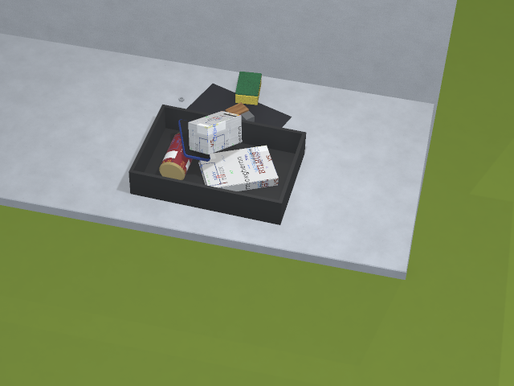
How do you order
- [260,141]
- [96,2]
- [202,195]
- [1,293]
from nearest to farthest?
[202,195]
[260,141]
[96,2]
[1,293]

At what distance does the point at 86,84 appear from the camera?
2.98m

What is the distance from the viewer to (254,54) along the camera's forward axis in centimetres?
325.0

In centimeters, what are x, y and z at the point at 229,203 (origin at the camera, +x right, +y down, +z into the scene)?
(-6.6, 2.6, 262.2)

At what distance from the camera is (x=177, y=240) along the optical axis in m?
3.86

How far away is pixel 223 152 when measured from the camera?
2761 millimetres

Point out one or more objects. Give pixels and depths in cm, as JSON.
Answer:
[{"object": "box", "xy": [214, 132], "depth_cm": 264.5}, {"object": "sponge", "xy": [248, 88], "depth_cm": 292.8}]

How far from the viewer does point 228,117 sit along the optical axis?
2.69 metres

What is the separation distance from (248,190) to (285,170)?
119mm

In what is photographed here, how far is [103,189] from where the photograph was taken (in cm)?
269.7

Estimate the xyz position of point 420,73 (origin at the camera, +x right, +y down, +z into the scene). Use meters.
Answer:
(0.473, -0.345, 3.165)

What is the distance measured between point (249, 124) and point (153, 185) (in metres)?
0.30

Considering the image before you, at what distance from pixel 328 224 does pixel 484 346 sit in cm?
117.0

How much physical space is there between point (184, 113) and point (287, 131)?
0.27 m

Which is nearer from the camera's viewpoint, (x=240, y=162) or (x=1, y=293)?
(x=240, y=162)

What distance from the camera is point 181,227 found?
2615 millimetres

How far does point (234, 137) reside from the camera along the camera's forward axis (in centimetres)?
270.3

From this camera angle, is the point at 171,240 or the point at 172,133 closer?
the point at 172,133
